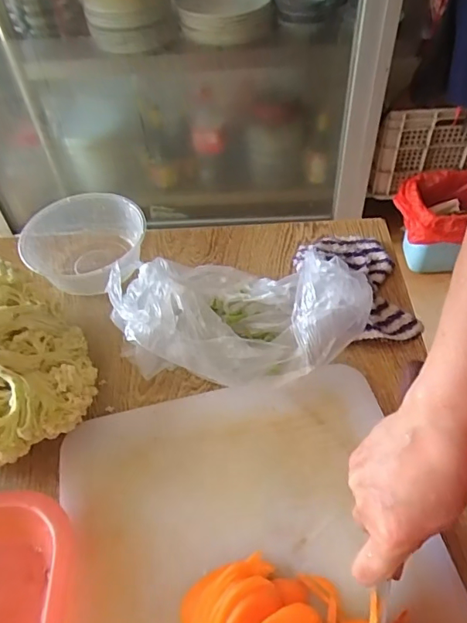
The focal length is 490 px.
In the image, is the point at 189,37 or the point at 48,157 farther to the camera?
the point at 48,157

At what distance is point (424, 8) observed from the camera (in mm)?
1170

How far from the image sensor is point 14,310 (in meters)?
0.45

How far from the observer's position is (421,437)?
0.30 metres

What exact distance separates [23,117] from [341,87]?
86.3 cm

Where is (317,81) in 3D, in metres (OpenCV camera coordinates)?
(0.208, -0.570, 1.218)

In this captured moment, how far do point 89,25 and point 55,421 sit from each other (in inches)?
41.49

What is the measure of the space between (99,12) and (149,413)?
0.99 meters

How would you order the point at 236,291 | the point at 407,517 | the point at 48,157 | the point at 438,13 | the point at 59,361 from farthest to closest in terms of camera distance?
the point at 48,157
the point at 438,13
the point at 236,291
the point at 59,361
the point at 407,517

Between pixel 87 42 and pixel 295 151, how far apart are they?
599 millimetres

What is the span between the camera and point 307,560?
38.2cm

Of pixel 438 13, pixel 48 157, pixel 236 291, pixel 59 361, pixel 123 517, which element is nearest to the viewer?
pixel 123 517

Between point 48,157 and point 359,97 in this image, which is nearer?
point 359,97

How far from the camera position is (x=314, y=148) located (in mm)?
1391

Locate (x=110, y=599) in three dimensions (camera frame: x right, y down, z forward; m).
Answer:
(-0.092, 0.216, 0.368)

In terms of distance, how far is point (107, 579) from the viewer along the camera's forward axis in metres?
0.38

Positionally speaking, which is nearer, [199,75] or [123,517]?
[123,517]

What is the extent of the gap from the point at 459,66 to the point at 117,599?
1.26 meters

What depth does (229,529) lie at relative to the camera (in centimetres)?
39.8

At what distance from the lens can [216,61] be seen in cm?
117.9

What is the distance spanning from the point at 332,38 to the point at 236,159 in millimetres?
412

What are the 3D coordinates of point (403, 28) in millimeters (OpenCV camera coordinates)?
(395, -657, 1139)

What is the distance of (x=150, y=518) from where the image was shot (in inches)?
15.77
